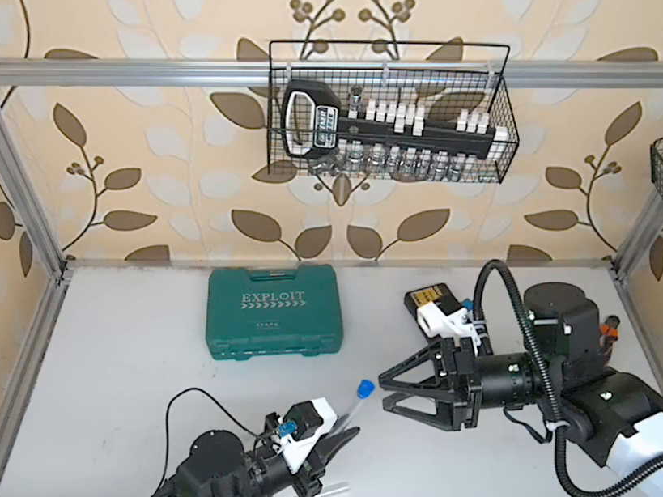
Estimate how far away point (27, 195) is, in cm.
112.0
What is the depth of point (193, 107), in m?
0.99
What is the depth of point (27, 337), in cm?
117.8
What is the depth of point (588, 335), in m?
0.57
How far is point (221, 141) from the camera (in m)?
1.03
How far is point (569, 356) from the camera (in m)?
0.57
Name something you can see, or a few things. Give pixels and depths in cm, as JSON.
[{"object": "aluminium frame post", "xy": [2, 128], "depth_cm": 102.0}, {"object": "black socket holder rail", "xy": [312, 125], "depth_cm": 86.4}, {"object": "green plastic tool case", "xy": [254, 310], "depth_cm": 108.9}]
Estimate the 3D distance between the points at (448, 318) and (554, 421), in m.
0.16
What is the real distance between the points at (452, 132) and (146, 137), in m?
0.53
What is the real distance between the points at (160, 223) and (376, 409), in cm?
69.0
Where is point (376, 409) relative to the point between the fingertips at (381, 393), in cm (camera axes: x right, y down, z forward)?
-0.2, 2.1, 2.6
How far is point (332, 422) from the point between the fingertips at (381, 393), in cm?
6.7
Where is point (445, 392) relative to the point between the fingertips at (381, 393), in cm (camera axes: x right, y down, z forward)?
5.5, -0.9, -6.6
